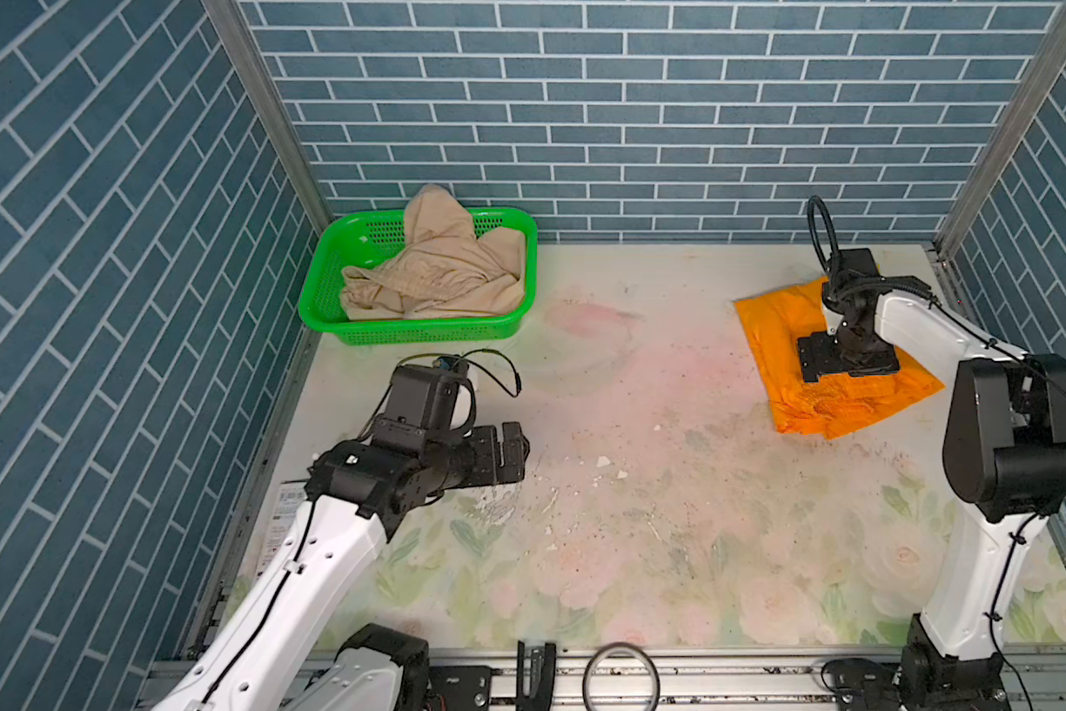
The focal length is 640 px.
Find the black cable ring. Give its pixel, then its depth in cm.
(614, 647), 78.2 cm
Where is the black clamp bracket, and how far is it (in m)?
(538, 662), 0.762 m
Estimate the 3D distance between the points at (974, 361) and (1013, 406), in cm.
6.6
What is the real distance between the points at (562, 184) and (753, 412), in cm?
52.9
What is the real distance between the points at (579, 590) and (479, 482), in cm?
24.8
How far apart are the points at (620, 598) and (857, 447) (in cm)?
42.1
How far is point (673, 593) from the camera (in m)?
0.838
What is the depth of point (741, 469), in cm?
95.1
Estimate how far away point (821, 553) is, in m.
0.872
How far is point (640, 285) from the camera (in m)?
1.192
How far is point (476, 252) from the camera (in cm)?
116.6
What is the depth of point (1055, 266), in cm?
98.1
